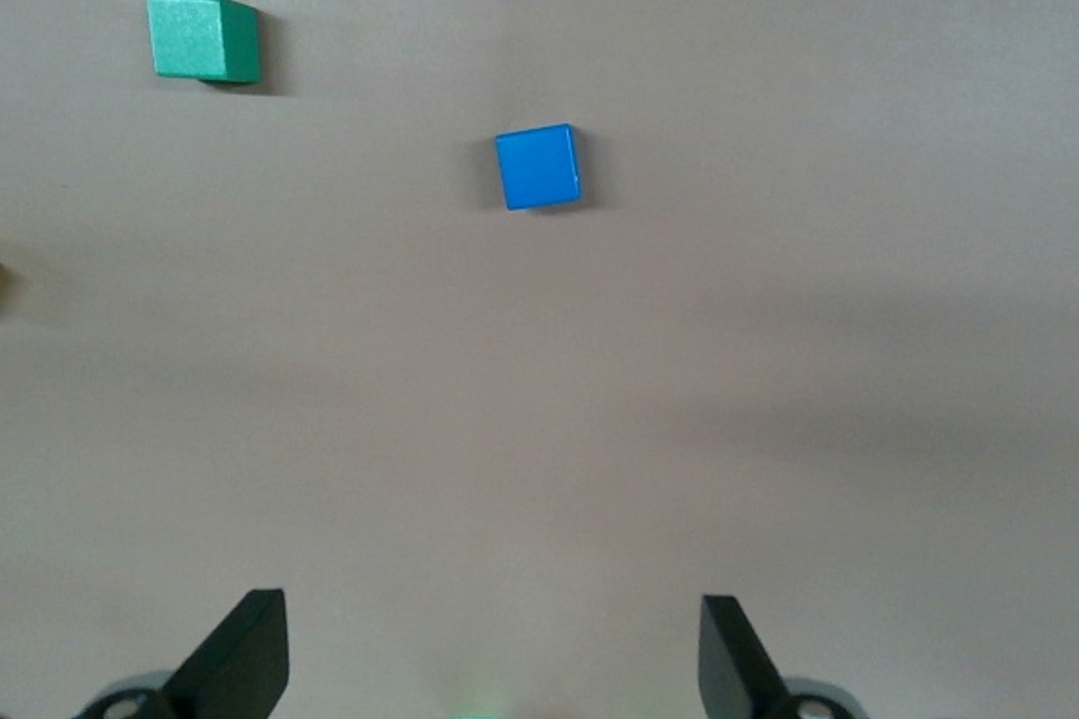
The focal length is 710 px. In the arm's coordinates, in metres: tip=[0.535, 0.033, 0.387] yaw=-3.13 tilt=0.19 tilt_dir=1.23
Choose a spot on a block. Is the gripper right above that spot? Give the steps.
Block: pixel (206, 39)
Where the gripper would land: (562, 283)
Offset right in the image ≈ -0.224 m
Offset up in the image ≈ 0.171 m
Image right, in the arm's axes = (cos(yaw), sin(yaw)) = (cos(-3.13), sin(-3.13)) = (-1.000, -0.012)
Image up, in the arm's axes = (-sin(yaw), cos(yaw)) = (0.012, -1.000)
Move = offset right × image right + offset up × image up = -0.224 × (-1.000, -0.012) + 0.171 × (0.012, -1.000) = (0.226, -0.168) m
New position = tip + move = (0.535, 0.033) + (0.226, -0.168) = (0.761, -0.135) m
Distance to move = √(0.226² + (-0.168)²) = 0.282 m
Lined up (within 0.02 m)? 0.282 ≥ 0.02, so no
